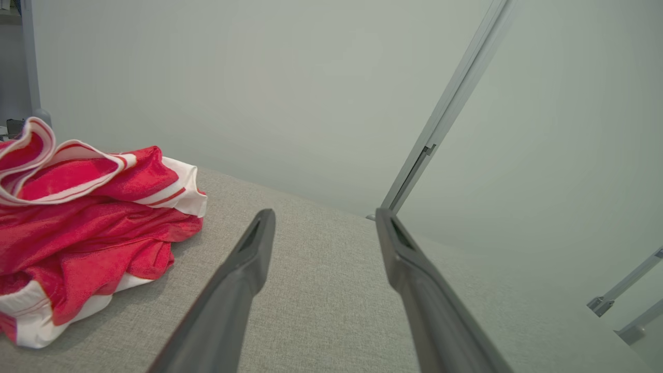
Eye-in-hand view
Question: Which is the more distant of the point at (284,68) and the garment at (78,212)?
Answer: The point at (284,68).

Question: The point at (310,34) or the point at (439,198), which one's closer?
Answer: The point at (310,34).

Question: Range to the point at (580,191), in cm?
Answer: ~75.1cm.

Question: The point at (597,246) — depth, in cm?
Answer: ~84.3cm.

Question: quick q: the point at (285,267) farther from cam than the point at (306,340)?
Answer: Yes.

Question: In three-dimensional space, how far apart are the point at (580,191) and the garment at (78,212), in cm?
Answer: ~111.3cm.

